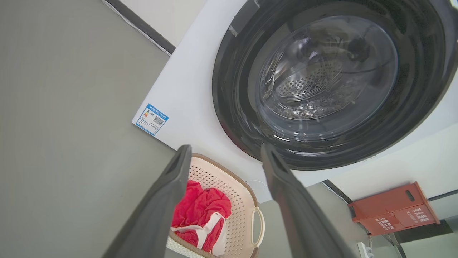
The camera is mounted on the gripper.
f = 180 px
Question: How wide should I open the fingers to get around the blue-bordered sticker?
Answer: 7.1 centimetres

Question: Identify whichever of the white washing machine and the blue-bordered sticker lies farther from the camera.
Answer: the blue-bordered sticker

